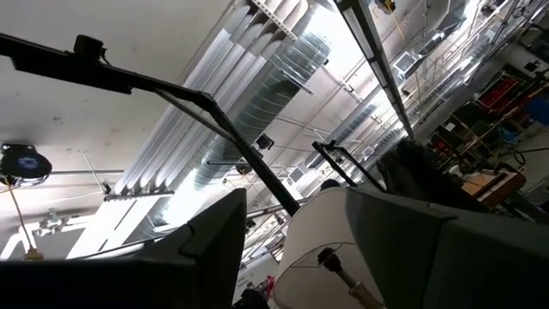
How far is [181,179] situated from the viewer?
10.410 feet

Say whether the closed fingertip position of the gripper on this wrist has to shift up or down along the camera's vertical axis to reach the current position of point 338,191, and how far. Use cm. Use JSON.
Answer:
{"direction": "down", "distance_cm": 7.6}

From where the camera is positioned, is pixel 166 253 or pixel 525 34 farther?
pixel 525 34

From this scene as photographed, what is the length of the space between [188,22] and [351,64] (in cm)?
266.0

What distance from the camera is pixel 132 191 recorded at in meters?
2.614

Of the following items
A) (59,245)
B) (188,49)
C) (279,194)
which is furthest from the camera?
(59,245)

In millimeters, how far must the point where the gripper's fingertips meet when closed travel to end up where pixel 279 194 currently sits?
762

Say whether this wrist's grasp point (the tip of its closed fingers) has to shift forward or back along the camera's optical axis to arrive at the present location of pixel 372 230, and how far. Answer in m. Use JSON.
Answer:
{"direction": "back", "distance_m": 0.026}

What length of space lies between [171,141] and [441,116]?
4839 millimetres

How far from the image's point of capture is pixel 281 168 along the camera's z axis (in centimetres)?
519.6

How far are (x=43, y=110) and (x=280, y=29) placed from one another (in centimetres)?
184.5

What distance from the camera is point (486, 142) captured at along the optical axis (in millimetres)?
4966

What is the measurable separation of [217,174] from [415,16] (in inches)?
142.10

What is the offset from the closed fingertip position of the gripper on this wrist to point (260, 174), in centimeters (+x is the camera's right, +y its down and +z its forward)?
(-5.2, 5.1, 78.5)

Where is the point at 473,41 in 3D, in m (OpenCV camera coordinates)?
(3.557, -1.969, 4.904)

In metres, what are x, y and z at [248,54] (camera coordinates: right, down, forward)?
(-0.207, -0.814, 2.310)

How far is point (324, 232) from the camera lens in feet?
1.857

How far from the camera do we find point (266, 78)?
9.148ft

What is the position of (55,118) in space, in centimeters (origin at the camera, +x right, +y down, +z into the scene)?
(-160.1, -25.5, 203.3)

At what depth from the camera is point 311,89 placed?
3.975 metres

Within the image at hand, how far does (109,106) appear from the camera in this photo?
2.230 metres

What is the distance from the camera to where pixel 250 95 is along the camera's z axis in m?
2.827

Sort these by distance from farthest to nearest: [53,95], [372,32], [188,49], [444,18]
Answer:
1. [444,18]
2. [372,32]
3. [188,49]
4. [53,95]

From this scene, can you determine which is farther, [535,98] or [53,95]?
[535,98]

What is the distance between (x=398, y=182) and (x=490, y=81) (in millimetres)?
5898

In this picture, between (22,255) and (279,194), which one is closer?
(279,194)

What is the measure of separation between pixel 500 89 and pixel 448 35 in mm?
1429
